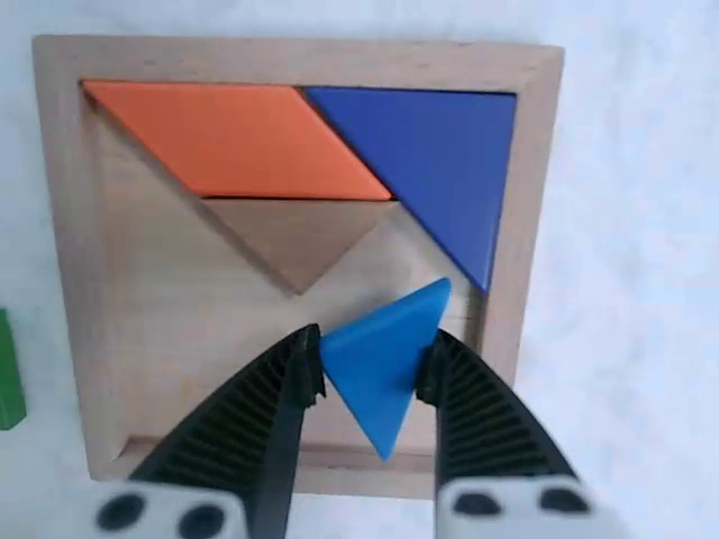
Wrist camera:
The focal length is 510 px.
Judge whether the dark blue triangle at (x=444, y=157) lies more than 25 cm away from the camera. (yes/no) no
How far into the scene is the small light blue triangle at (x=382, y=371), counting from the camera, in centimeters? 12.6 cm
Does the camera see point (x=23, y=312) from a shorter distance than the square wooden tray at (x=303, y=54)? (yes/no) no
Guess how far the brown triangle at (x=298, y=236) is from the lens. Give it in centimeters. 13.1 cm
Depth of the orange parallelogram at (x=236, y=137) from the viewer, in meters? 0.122 m
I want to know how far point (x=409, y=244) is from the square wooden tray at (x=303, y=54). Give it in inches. 2.1 in
